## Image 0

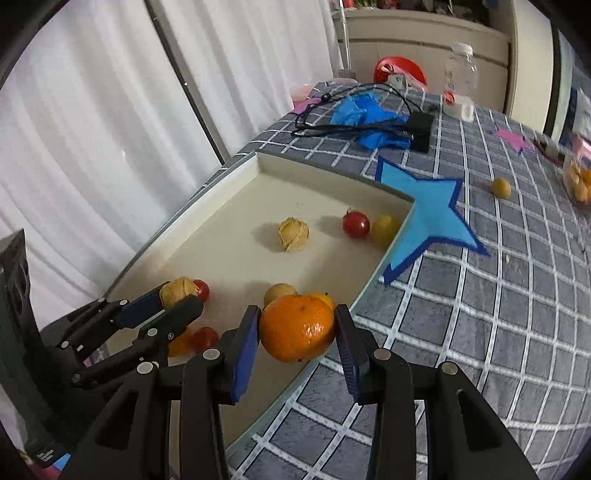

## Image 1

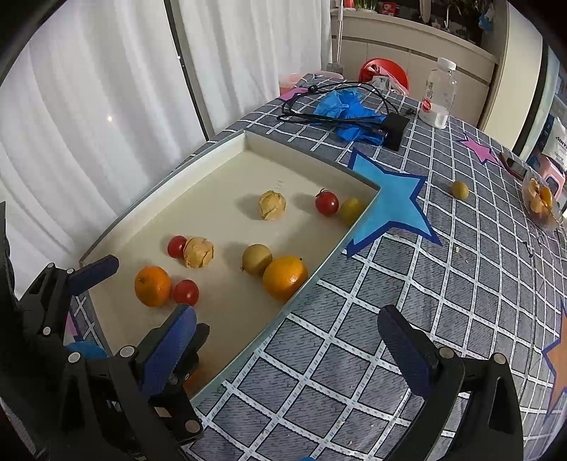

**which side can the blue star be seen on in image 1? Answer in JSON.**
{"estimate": "right"}

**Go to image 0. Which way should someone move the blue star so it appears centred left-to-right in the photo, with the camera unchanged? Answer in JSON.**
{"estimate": "left"}

